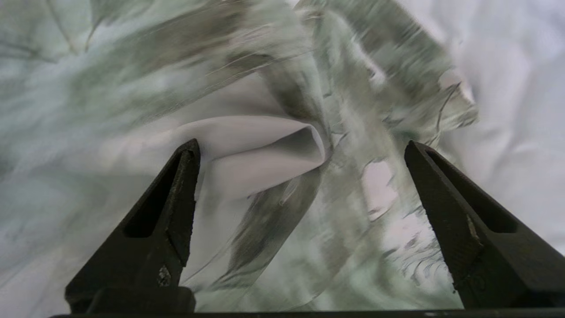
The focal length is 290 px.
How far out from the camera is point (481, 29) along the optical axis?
173mm

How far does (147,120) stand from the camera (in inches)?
4.90

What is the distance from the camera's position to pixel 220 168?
0.130 m

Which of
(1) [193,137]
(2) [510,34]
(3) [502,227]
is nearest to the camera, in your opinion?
(3) [502,227]

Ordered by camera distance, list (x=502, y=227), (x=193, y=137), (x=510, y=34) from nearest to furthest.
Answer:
(x=502, y=227) → (x=193, y=137) → (x=510, y=34)

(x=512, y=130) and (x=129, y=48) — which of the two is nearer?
(x=129, y=48)

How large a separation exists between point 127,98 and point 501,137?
23.2 cm

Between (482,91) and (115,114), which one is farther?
(482,91)

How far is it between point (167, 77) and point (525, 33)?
0.676ft

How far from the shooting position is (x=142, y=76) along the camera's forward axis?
0.125 m

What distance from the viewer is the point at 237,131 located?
125 mm

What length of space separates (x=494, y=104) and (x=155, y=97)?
209mm

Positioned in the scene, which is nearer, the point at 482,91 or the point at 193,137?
the point at 193,137

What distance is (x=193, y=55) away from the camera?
129 mm

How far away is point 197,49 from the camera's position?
0.427 feet

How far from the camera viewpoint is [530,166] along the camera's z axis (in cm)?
19.4

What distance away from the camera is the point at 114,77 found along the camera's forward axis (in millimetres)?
126

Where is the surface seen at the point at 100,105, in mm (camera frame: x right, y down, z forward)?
(-80, -25, 125)

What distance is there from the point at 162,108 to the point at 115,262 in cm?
7.6

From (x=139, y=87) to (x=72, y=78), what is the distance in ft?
0.113

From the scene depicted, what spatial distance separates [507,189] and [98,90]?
0.265 m

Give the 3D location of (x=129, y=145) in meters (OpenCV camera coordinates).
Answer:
(-0.067, -0.007, 0.125)

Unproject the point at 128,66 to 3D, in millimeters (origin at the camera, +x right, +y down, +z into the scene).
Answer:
(-69, -42, 126)
